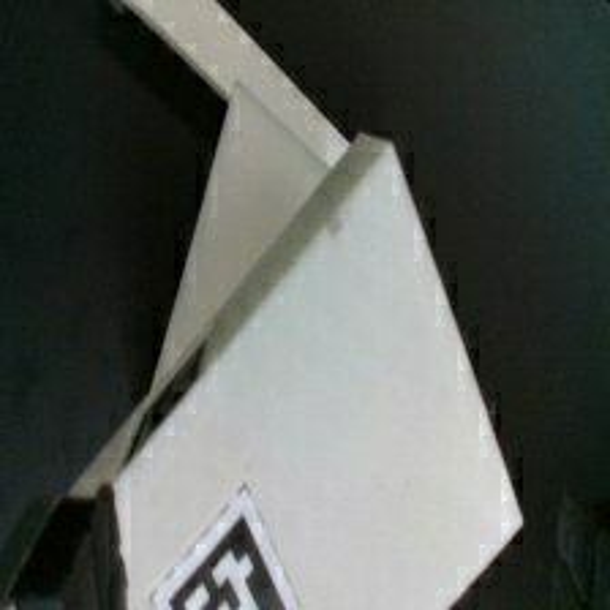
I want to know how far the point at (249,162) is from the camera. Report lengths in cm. 12.4 centimetres
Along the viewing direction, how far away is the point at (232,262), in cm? 12.5 centimetres
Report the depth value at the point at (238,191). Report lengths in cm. 12.4 centimetres
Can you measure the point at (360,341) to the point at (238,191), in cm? 4.9 centimetres
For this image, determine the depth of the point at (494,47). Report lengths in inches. 10.9 inches
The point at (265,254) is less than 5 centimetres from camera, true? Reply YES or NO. NO
